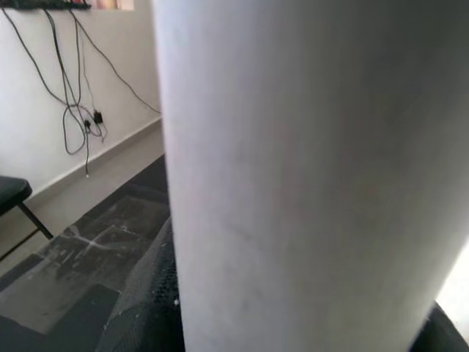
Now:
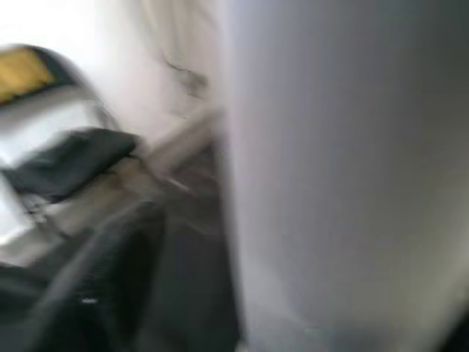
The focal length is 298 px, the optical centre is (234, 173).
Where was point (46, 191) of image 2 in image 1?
out of view
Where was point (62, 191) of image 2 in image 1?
out of view
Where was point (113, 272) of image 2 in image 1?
out of view
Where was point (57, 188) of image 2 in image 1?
out of view
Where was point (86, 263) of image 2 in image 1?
out of view
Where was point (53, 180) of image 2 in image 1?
out of view
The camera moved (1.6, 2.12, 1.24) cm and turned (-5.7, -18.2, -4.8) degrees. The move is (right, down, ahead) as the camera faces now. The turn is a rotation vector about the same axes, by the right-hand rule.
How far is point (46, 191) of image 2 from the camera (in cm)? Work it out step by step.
In image 1: out of view, so can't triangulate
Estimated depth ≈ 81.8 cm
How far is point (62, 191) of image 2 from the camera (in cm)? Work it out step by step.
In image 1: out of view, so can't triangulate
Estimated depth ≈ 83.4 cm
